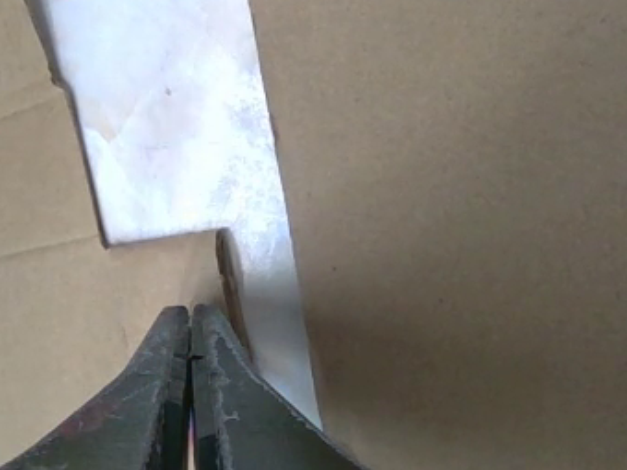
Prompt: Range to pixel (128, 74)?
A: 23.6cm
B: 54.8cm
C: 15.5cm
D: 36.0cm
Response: C

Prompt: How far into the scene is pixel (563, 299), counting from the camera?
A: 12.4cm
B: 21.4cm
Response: A

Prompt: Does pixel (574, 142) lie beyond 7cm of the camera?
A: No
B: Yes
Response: B

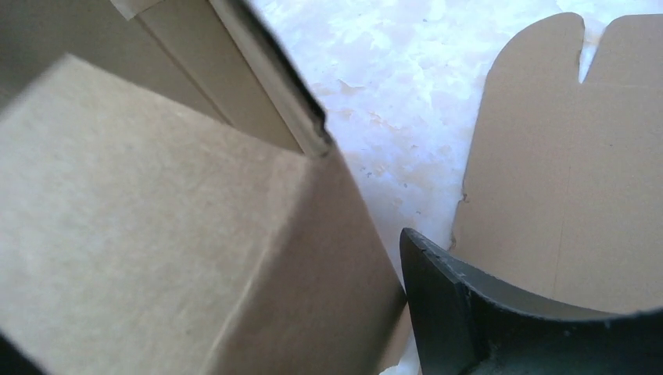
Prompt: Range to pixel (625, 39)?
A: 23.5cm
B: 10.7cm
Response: A

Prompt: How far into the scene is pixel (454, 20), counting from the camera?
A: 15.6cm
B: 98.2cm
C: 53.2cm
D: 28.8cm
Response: D

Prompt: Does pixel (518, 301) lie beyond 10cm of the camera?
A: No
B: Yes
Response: A

